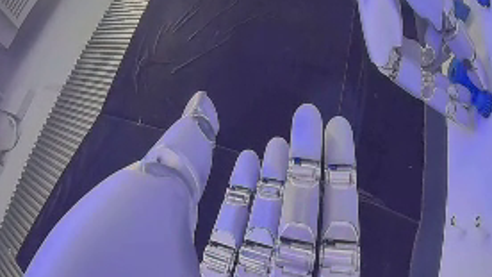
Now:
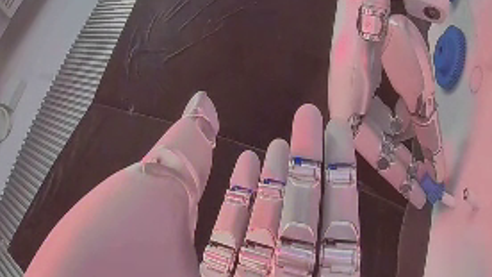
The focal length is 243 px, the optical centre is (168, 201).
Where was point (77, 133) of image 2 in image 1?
[85, 143]
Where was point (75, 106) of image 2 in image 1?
[84, 116]
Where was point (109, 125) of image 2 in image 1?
[117, 137]
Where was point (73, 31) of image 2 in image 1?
[81, 41]
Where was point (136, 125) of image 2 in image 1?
[144, 137]
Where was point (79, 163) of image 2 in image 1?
[87, 174]
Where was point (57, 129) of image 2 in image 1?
[66, 140]
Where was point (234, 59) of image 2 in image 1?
[242, 71]
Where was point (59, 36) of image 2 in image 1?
[67, 46]
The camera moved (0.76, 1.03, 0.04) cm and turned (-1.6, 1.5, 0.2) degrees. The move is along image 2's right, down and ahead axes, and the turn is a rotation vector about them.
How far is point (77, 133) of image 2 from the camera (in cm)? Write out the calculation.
Match in image 1: (85, 143)
Lens distortion: too large to triangulate
Estimated depth ≈ 114.8 cm
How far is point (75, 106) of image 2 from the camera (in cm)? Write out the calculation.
Match in image 1: (84, 116)
Lens distortion: too large to triangulate
Estimated depth ≈ 124.1 cm
